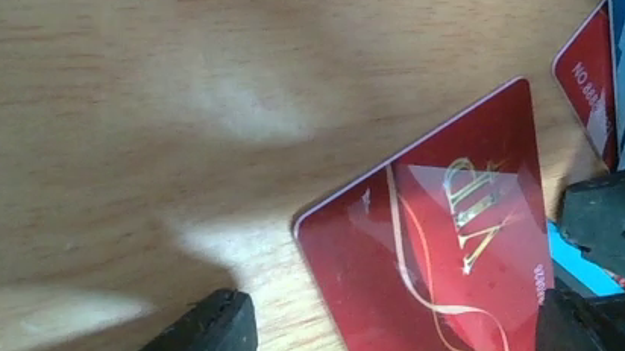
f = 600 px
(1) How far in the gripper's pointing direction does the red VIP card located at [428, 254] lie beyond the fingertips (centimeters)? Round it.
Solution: 2 cm
